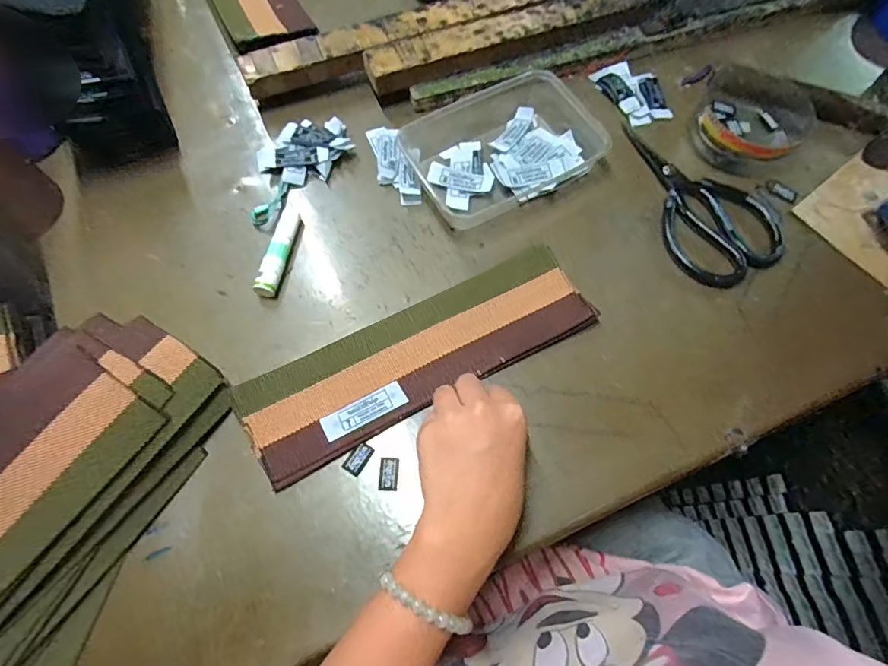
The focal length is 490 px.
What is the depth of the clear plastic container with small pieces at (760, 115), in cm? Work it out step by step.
Opposite edges: (693, 115), (816, 115)
Physical size ≈ 11.7 cm
Apparent size = 816 - 693 = 123 px
Distance = focal length × physical size / apparent size = 490 × 11.7 / 123 = 46.6 cm
